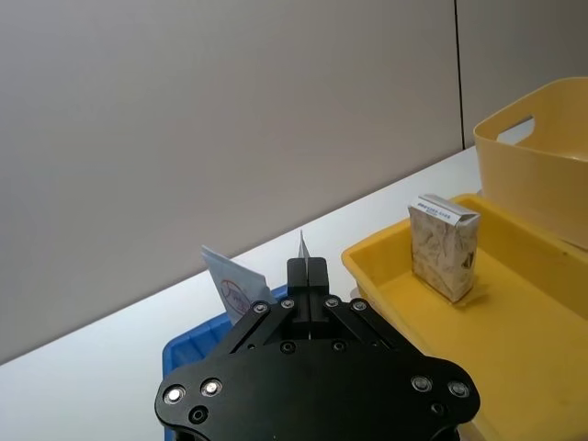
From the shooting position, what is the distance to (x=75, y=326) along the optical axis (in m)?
0.508

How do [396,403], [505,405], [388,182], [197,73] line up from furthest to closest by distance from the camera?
1. [388,182]
2. [197,73]
3. [505,405]
4. [396,403]

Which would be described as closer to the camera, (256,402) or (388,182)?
(256,402)

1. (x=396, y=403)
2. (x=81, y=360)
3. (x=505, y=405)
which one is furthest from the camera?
(x=81, y=360)

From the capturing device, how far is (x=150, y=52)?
0.402 metres

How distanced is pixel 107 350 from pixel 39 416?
9.6 centimetres

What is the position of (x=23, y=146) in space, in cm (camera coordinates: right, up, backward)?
(-29.4, 8.2, -39.0)

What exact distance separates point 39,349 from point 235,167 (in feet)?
1.249

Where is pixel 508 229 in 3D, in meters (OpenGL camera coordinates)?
(0.228, -0.008, -0.379)

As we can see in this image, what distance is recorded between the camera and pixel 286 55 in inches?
18.34

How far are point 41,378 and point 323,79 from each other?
0.545 m

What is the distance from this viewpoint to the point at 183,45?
16.23 inches

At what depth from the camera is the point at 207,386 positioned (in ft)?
0.354

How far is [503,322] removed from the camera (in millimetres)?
359

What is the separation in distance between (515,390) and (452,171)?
0.406 meters

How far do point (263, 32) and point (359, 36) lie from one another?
0.457 ft

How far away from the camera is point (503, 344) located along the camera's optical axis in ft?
1.122

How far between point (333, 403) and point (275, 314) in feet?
0.173

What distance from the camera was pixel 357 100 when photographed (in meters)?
0.538

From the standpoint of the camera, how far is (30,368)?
47.9cm

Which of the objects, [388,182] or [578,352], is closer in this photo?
[578,352]

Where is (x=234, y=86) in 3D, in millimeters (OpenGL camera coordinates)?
(-74, 171, -457)

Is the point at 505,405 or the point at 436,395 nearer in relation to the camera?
the point at 436,395
